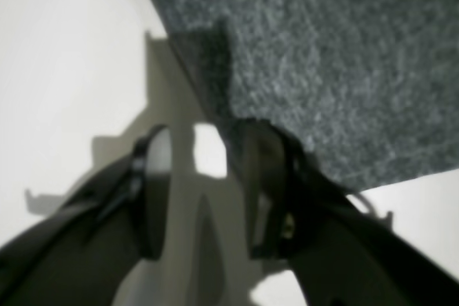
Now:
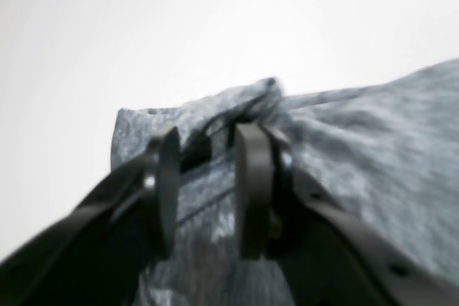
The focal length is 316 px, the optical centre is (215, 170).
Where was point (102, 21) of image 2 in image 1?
out of view
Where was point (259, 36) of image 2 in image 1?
out of view
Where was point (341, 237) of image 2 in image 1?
on the gripper
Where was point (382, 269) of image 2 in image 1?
on the gripper
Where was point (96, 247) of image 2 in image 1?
on the gripper
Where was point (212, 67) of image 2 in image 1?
out of view
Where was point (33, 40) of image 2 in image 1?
out of view
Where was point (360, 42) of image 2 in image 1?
out of view
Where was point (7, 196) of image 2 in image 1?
out of view
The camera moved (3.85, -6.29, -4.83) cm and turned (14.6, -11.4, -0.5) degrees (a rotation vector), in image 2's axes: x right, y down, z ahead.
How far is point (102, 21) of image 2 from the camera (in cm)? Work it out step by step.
Match in image 1: out of view, so can't triangulate
Depth by eye ≈ 24.2 cm
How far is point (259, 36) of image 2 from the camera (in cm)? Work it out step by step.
Match in image 1: out of view, so can't triangulate
Depth by eye ≈ 19.1 cm
